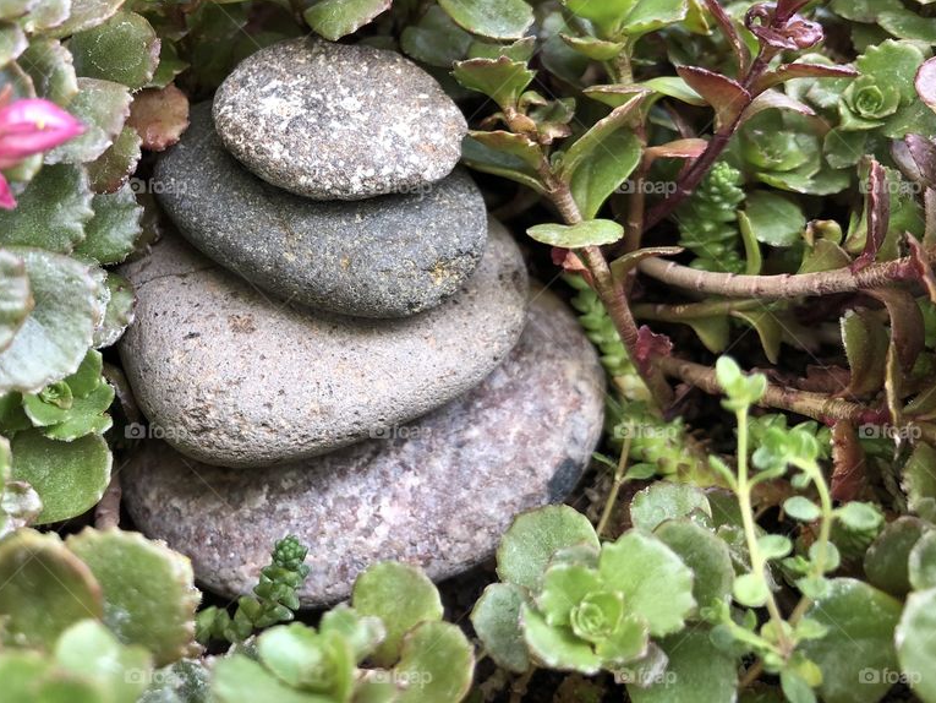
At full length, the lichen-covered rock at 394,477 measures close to 9.1 cm.
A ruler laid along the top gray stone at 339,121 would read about 4.6 cm.
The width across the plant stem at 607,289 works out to 0.5 cm.
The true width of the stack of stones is 10.0 cm.
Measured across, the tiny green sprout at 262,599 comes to 0.7 cm.
